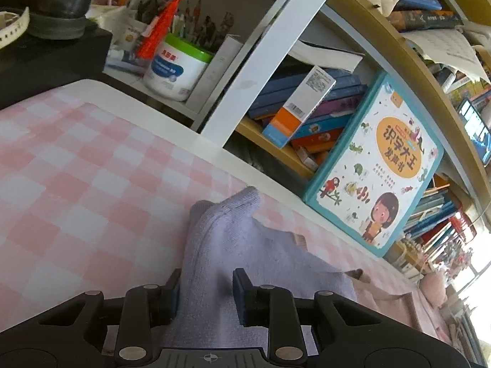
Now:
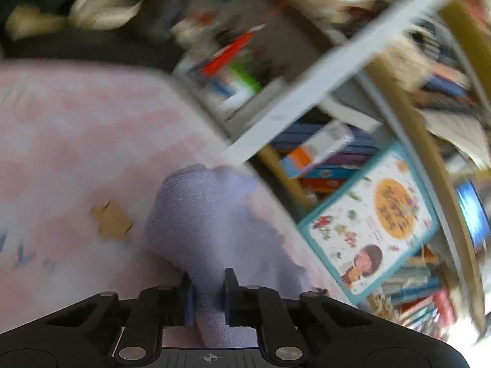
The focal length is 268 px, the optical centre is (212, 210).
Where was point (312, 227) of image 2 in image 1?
[319, 196]
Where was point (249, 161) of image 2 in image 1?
[228, 142]
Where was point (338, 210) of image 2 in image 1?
[343, 168]
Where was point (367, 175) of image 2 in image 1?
[364, 120]
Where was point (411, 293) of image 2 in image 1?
[428, 223]
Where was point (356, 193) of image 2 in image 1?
[357, 144]
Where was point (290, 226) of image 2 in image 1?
[297, 206]
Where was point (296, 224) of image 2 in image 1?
[302, 200]
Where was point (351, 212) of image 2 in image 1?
[357, 167]
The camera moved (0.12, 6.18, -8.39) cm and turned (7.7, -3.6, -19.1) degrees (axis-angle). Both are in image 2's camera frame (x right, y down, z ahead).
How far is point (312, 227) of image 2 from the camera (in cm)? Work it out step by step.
In image 1: (319, 196)
Lens distortion: too large to triangulate
Depth by eye ≈ 47.9 cm
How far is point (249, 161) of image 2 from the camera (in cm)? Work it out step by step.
In image 1: (228, 142)
Lens distortion: small
With the camera's turn undone = (228, 142) rotated by (-7.7, 3.6, 19.1) degrees = (259, 190)
Disparity in y = 190 - 161 = 29 px
Pixels from centre = 190 - 210 = -20 px
Depth = (focal length · move down - pixels from centre · move ahead) / disparity = (268 · 6.18 - (-20) · (-8.39)) / 29 = (1656.24 - 167.8) / 29 = 1488.44 / 29 = 51.3 cm
